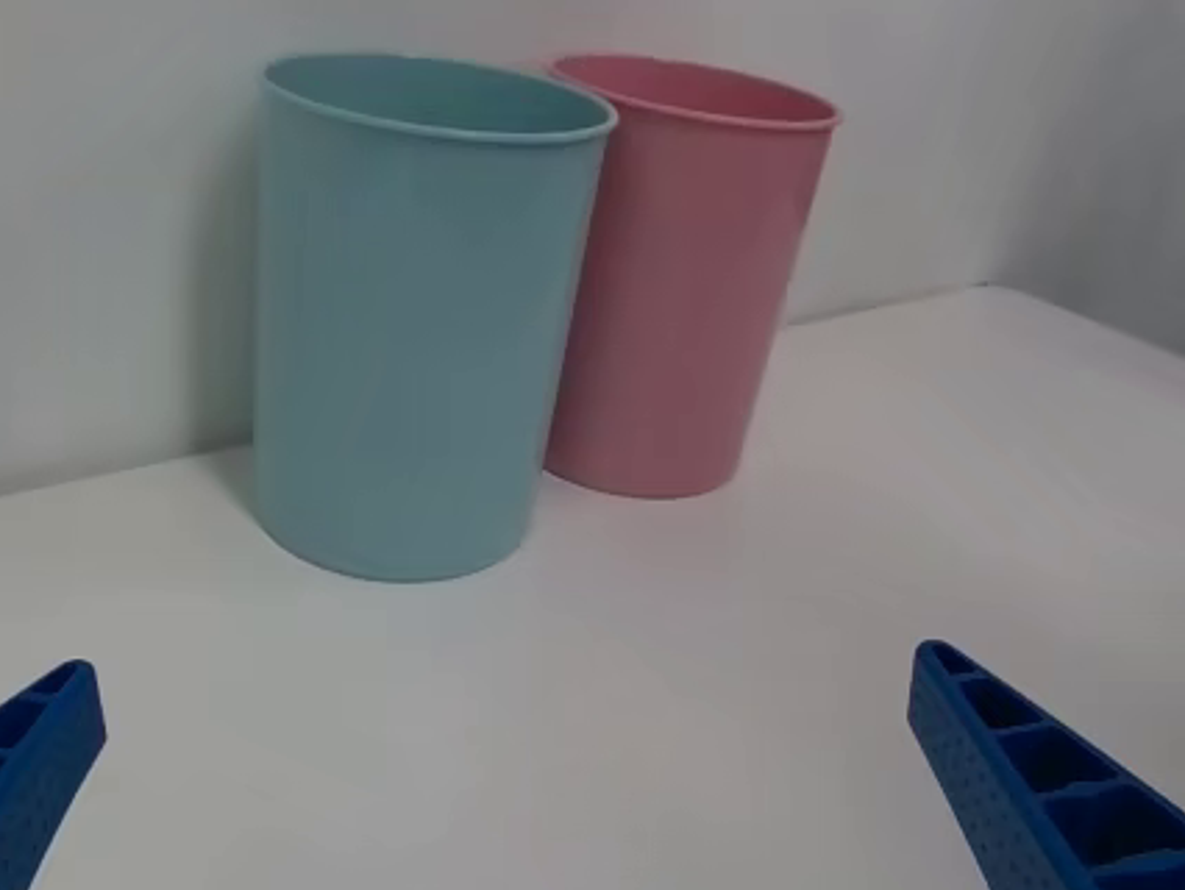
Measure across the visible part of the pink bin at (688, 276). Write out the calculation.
True span ≈ 26.0 cm
Edges: (689, 497), (695, 65)
Span in pixels = √((695 − 689)² + (497 − 65)²) = 432 px
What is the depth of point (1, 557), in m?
0.491
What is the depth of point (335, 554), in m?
0.517
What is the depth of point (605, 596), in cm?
53.0
